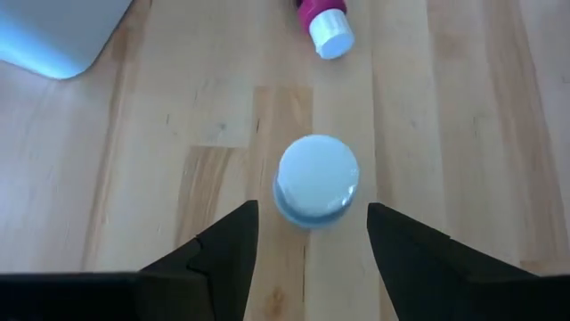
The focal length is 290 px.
**Question:** What's the distance from my viewpoint to point x=334, y=44 in inches? Answer in JSON.
**Answer:** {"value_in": 7.7}

**Question:** For this image, determine the depth of point x=444, y=218. [inches] Answer in JSON.
**Answer:** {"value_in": 7.4}

**Question:** Based on this photo, what's the distance between point x=332, y=290 and point x=278, y=267 in inches? Answer in JSON.
**Answer:** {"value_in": 1.4}

**Question:** Could you figure out which of point x=332, y=290 and point x=469, y=111 is farther away? Answer in JSON.
**Answer:** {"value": "point x=469, y=111"}

**Question:** Taking 20 inches as the threshold, is point x=384, y=111 beyond it from the camera? Answer in JSON.
**Answer:** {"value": false}

**Question:** Checking: how far is point x=469, y=111 from point x=444, y=218 in inches? Answer in JSON.
**Answer:** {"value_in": 3.2}

